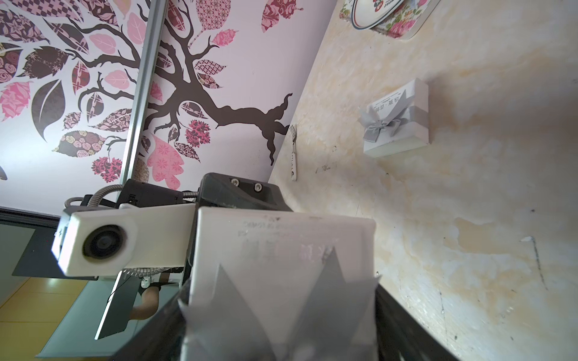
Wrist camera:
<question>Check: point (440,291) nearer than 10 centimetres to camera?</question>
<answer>no</answer>
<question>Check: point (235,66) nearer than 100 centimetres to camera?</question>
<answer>yes</answer>
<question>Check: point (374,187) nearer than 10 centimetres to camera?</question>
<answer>no</answer>
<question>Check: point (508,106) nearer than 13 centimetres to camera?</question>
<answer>no</answer>
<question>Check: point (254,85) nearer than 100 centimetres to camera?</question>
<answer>yes</answer>
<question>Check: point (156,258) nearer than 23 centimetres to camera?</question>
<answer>yes</answer>
